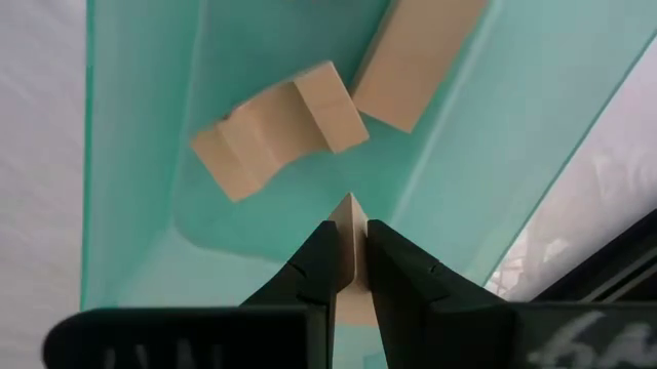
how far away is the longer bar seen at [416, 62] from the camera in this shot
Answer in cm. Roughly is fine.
Roughly 13 centimetres
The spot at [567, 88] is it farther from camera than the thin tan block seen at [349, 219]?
Yes
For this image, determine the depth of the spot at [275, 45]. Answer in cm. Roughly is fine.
Roughly 14 centimetres
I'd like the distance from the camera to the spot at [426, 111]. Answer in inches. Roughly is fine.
Roughly 6 inches
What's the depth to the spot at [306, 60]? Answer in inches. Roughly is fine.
Roughly 6 inches
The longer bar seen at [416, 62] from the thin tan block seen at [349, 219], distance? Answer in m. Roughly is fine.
Roughly 0.07 metres
